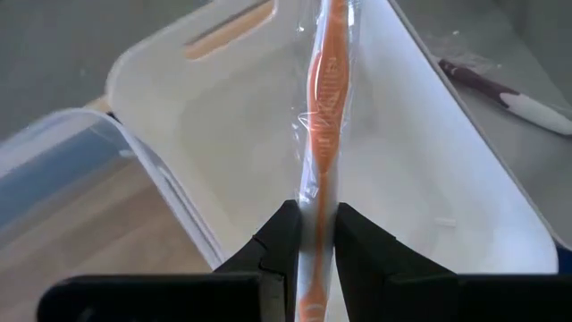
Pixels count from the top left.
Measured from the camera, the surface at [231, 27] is 6.1 in away.
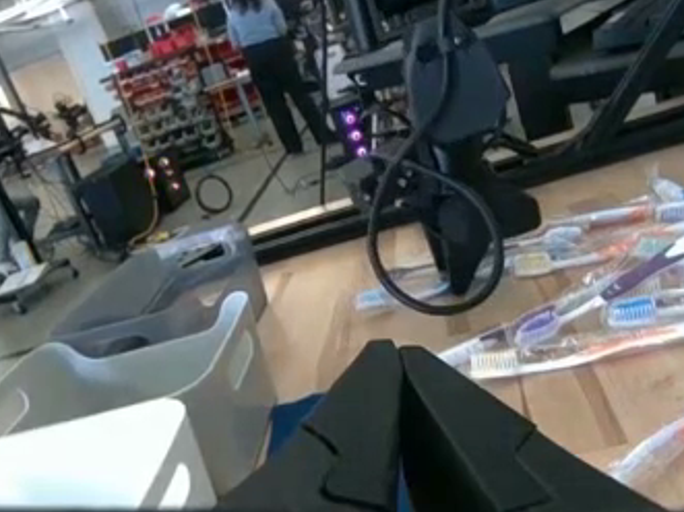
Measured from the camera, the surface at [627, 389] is 13.1 in away.
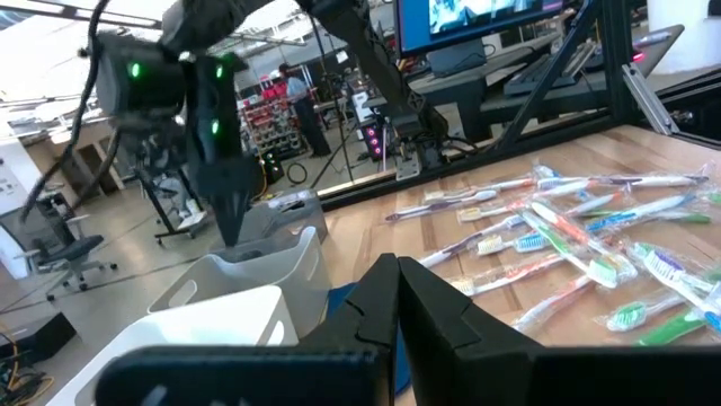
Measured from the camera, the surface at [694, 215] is 12.8 in away.
